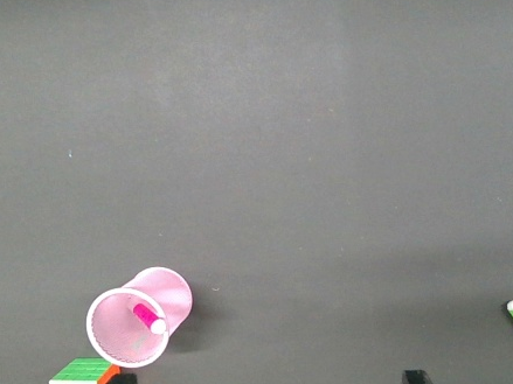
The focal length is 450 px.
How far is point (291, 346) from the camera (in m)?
0.575
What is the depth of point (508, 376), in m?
0.561
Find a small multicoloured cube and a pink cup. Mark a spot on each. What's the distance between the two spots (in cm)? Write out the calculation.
Small multicoloured cube: pixel (84, 376), depth ≈ 56.0 cm
Pink cup: pixel (131, 319), depth ≈ 53.5 cm
Difference across the image ≈ 10.3 cm
Depth difference = 56.0 - 53.5 = 2.5 cm
Total distance = √(difference across the image² + depth difference²) = √(10.3² + 2.5²) = 10.6 cm
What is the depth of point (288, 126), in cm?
52.4
